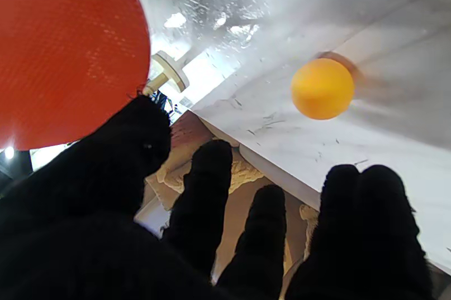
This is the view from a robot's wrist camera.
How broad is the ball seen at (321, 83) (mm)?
38mm, roughly.
